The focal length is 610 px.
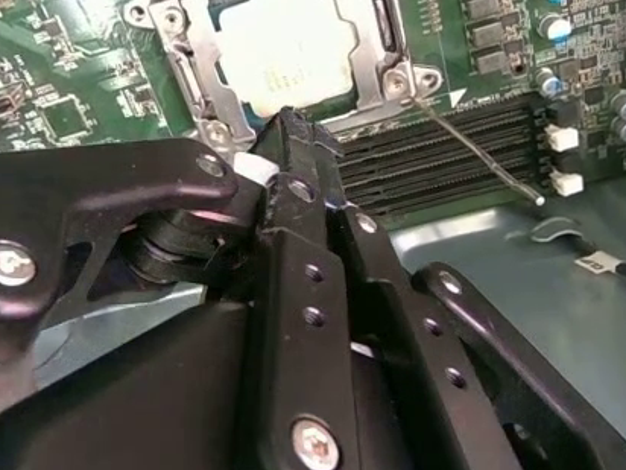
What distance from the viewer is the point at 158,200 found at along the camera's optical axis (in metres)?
0.096

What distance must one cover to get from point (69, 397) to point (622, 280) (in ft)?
0.662

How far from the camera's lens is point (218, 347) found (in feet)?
0.258

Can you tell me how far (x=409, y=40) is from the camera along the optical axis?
21.5cm

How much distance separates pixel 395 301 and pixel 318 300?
1.7 cm

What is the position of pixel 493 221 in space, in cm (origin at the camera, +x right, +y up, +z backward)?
(7.4, 0.6, -25.8)

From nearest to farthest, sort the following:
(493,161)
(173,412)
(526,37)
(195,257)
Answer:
(173,412), (195,257), (526,37), (493,161)

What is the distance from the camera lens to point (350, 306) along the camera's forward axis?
11.0 centimetres

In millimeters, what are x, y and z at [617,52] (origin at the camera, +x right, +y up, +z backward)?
(109, 66, -221)

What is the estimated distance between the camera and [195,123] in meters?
0.231

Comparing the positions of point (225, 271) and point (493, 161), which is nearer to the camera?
point (225, 271)

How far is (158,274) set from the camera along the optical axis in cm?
10.6

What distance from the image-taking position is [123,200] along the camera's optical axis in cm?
9.0

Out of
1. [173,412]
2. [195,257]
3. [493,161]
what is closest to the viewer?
[173,412]

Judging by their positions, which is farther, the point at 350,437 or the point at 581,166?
the point at 581,166

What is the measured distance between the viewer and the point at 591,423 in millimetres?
100

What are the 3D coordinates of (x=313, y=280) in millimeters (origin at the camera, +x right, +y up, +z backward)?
(0, -7, -92)

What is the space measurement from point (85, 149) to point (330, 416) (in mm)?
56

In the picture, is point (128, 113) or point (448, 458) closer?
point (448, 458)

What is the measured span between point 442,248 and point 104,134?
145 mm

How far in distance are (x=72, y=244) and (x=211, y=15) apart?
14.0 cm

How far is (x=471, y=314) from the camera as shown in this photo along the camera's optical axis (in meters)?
0.113
